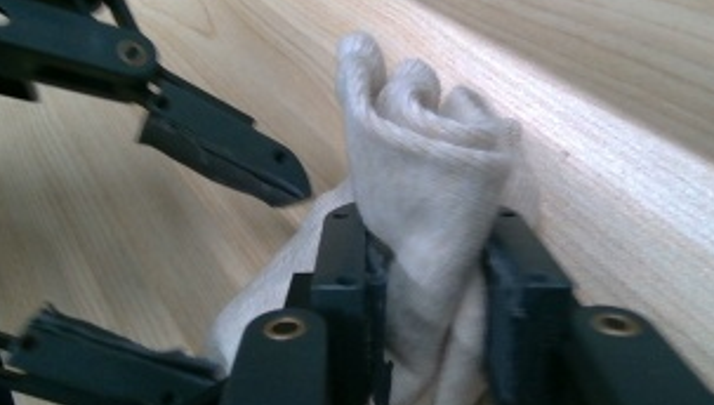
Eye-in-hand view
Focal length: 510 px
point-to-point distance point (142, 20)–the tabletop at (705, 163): 21.3 cm.
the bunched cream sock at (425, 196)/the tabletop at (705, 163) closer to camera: The bunched cream sock.
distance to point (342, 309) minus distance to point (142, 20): -15.3 cm.
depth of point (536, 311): 6.6 cm.
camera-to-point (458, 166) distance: 7.8 cm.
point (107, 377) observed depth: 9.8 cm.
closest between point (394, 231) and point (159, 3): Point (394, 231).
